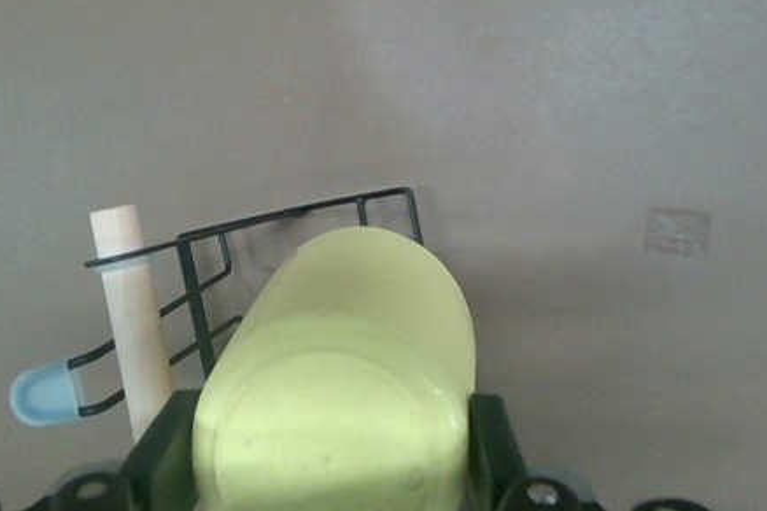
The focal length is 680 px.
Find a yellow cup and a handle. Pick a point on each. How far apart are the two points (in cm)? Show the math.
Yellow cup: at (338, 408), depth ≈ 12.9 cm
Handle: at (133, 319), depth ≈ 19.0 cm
Offset across the image ≈ 6.2 cm
Depth offset = 19.0 - 12.9 = 6.1 cm
Distance = √(offset across the image² + depth offset²) = √(6.2² + 6.1²) = 8.7 cm
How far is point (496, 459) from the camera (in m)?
0.125
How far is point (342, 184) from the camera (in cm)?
35.8
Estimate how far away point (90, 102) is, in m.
0.381
